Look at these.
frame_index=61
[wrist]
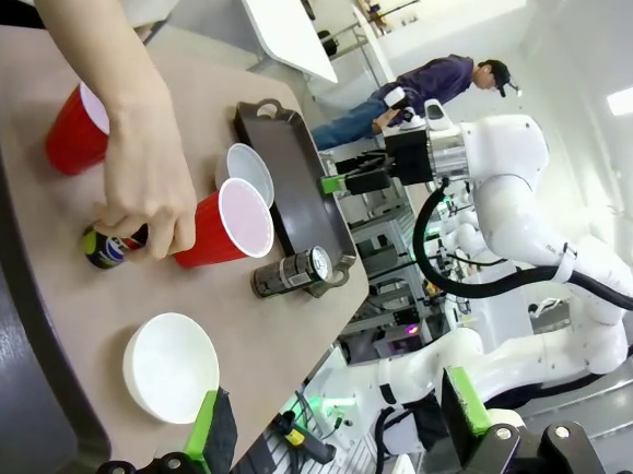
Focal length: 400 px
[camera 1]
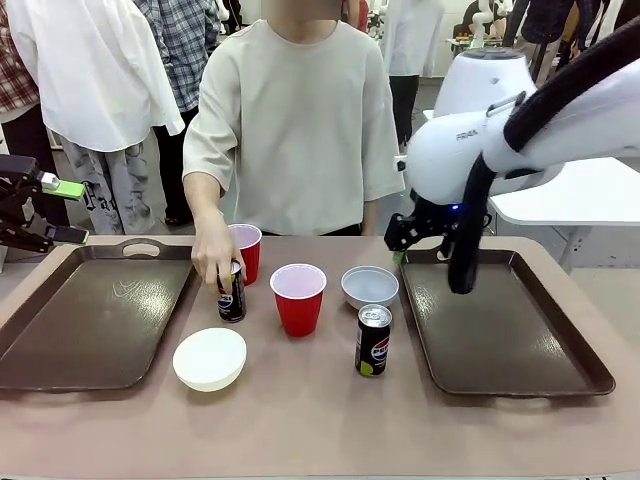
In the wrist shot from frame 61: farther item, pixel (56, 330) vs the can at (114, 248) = The can at (114, 248)
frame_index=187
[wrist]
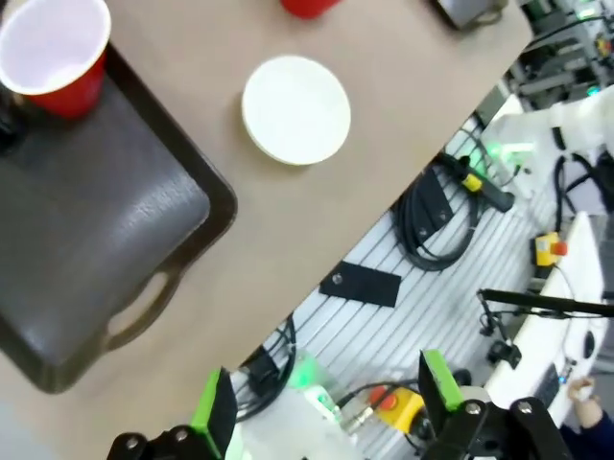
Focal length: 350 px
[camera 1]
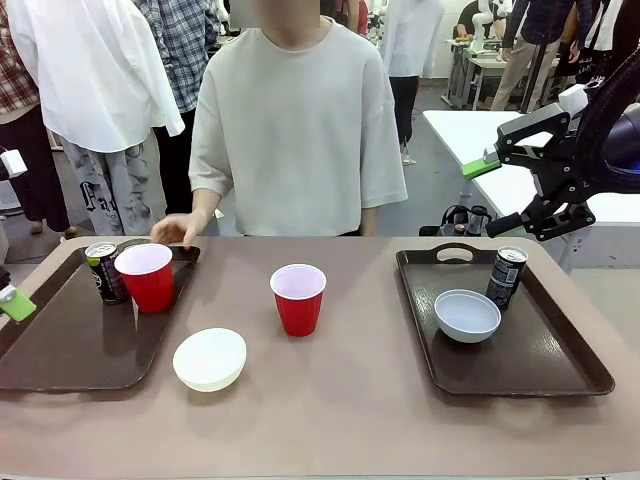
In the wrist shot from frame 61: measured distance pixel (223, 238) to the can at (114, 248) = 12.2 centimetres
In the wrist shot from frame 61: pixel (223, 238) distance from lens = 43.3 centimetres
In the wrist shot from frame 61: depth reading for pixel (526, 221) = 46.1 centimetres
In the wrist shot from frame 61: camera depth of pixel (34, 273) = 30.6 centimetres
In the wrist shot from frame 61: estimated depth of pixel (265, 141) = 75.3 centimetres
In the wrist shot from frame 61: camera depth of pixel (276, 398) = 55.9 centimetres
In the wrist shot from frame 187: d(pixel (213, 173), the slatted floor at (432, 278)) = 52.5 centimetres
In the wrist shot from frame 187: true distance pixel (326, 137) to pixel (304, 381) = 41.1 centimetres
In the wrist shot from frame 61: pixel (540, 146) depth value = 45.7 centimetres
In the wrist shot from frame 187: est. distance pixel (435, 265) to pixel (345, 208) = 34.2 centimetres
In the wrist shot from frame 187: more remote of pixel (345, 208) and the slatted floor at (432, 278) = The slatted floor at (432, 278)
